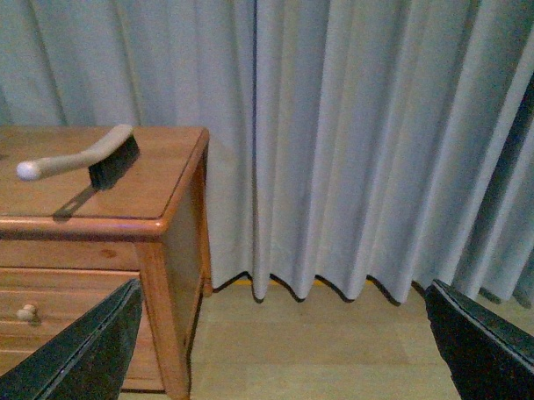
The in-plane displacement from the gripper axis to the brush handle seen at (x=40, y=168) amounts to 25 centimetres left and 9 centimetres down.
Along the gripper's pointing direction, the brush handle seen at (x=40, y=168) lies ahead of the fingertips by 30 centimetres.
